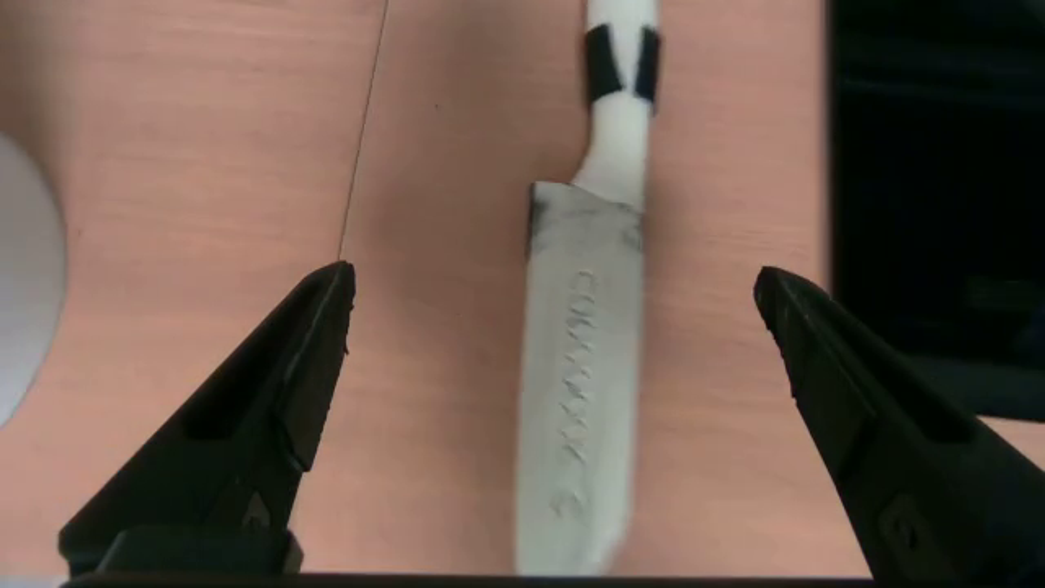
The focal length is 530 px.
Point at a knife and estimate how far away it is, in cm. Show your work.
Pixel: (580, 409)
Endpoints: (525, 283), (643, 290)
Size in the image = sqrt((643 - 525)^2 + (290 - 283)^2) = 118 px
True size: about 4.3 cm
Depth = focal length * true size / size in the image = 530 * 4.3 / 118 = 19.3 cm
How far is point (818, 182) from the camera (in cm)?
21.1
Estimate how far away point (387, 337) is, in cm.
19.4
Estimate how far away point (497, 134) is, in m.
0.214
